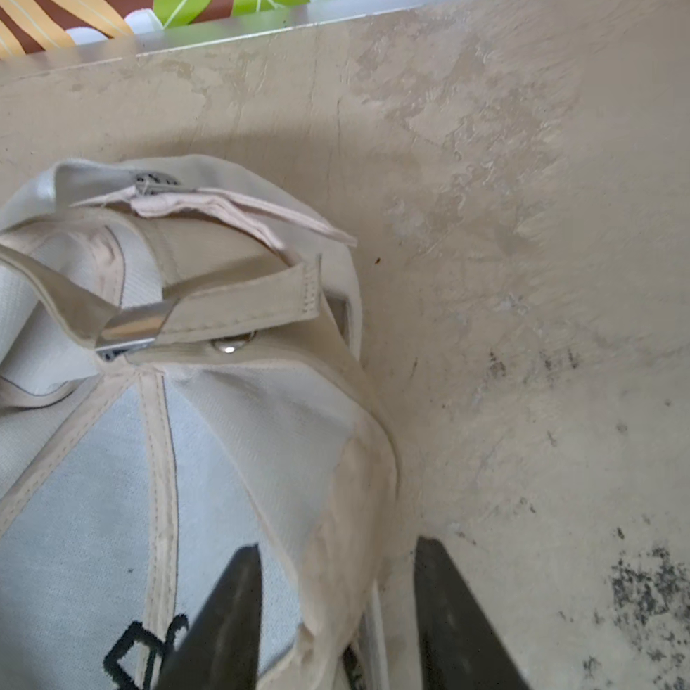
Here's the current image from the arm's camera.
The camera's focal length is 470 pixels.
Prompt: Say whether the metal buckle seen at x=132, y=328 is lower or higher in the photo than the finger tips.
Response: Higher

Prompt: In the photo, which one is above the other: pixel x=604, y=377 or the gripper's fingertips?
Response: Pixel x=604, y=377

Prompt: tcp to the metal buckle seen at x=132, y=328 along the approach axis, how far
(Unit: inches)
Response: Approximately 2.1 inches

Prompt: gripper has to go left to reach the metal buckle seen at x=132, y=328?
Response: Yes

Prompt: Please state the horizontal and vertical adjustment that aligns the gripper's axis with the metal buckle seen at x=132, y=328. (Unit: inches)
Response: Left 2.3 inches; up 0.9 inches

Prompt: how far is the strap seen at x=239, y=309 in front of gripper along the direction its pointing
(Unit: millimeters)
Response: Approximately 48 millimeters

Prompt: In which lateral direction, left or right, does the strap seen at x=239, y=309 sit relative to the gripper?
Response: Left

